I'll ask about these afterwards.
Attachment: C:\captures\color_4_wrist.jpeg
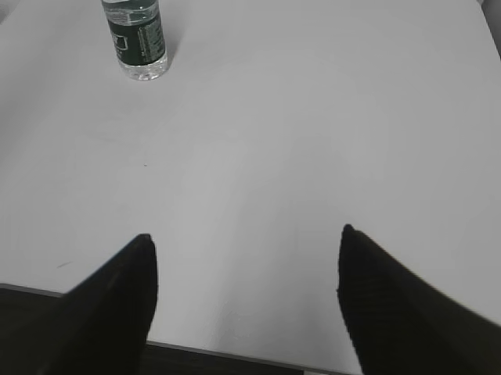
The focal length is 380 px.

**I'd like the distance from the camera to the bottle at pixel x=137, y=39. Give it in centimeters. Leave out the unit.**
41

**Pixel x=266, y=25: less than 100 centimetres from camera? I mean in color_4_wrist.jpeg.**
yes

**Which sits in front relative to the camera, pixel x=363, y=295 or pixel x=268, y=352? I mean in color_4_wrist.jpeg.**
pixel x=363, y=295

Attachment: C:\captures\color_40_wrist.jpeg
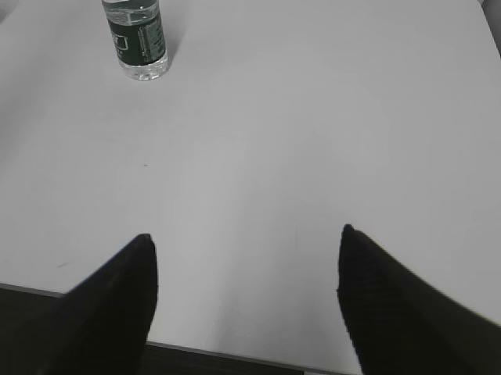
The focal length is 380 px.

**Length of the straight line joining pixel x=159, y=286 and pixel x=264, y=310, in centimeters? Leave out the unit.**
9

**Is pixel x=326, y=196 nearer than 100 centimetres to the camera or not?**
yes

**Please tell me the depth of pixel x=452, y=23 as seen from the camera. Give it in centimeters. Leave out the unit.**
58

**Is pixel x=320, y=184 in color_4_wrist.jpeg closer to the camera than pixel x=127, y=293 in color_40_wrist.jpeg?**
no

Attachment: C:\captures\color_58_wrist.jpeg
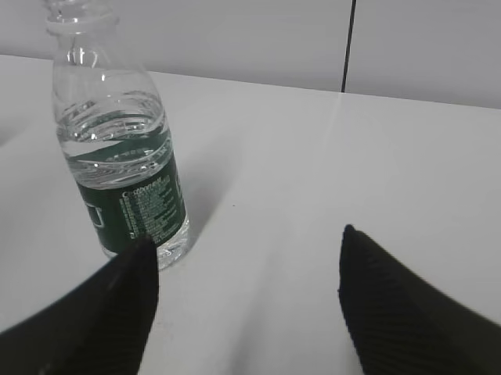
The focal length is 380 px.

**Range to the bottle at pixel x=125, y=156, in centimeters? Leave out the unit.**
20

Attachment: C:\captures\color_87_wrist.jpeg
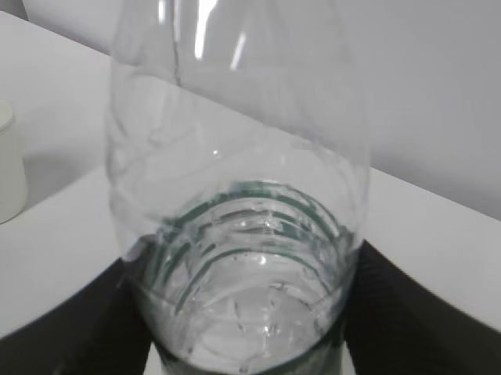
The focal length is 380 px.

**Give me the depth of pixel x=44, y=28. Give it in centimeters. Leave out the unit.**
67

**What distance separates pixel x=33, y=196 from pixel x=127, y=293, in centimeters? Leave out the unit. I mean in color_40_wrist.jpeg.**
34

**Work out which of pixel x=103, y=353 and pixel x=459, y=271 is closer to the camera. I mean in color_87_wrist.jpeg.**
pixel x=103, y=353

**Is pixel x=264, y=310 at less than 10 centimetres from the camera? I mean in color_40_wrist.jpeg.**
no

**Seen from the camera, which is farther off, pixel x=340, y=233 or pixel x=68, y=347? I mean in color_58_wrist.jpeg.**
pixel x=340, y=233

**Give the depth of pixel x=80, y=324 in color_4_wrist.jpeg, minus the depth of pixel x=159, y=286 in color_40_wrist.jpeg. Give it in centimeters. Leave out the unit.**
-27

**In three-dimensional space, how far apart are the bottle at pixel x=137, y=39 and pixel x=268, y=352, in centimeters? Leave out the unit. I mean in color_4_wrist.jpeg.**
33

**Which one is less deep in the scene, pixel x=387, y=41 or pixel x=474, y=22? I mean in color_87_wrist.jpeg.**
pixel x=474, y=22

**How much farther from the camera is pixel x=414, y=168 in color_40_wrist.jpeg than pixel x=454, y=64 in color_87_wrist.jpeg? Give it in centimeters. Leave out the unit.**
12

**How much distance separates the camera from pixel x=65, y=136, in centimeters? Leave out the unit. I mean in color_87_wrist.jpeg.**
41

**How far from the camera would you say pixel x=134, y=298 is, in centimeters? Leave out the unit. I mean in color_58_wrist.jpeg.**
10

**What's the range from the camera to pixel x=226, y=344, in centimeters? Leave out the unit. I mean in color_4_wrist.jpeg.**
31

